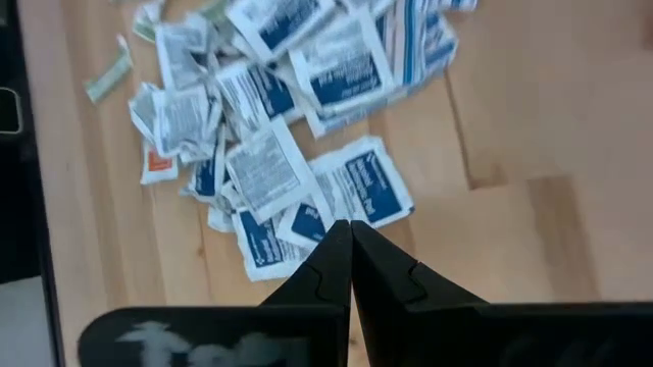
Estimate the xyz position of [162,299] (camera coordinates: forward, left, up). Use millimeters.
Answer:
(252, 123, -87)

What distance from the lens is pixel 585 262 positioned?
14.7cm

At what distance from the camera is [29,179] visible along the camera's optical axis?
317mm

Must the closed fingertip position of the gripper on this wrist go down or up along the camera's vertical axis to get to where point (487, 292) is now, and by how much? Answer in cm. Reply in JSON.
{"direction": "down", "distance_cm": 3.4}

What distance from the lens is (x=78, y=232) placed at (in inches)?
11.51

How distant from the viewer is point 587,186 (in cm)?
14.6

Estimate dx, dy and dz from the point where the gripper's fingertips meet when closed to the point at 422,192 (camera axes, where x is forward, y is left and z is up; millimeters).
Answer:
(65, -40, 14)

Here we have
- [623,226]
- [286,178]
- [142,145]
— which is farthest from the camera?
[142,145]

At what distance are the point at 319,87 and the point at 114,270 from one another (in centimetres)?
22.8

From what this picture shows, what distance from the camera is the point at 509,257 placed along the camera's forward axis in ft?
0.52

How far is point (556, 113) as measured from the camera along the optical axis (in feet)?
0.49

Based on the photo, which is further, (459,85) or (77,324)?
(77,324)

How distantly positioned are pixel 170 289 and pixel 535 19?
27.8 cm

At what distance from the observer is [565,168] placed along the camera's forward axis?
0.490 ft

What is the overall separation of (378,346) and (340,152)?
0.13 metres

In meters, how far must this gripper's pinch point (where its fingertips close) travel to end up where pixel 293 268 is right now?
0.10

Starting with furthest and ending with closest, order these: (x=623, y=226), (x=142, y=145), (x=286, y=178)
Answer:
(x=142, y=145) → (x=286, y=178) → (x=623, y=226)

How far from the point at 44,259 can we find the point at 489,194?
382 millimetres

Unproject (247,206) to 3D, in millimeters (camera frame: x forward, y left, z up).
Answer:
(207, 48, -14)

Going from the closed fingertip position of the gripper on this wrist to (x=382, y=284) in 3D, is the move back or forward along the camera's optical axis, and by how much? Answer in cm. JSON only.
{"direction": "back", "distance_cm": 3.9}

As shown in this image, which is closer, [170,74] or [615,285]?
[615,285]

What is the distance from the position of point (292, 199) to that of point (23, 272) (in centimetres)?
31.1

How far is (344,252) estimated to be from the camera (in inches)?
3.23

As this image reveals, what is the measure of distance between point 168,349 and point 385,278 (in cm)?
4.4

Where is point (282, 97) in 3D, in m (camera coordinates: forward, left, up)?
(0.202, 0.026, 0.052)

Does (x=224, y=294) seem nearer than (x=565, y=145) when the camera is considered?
No

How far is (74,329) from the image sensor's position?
0.30m
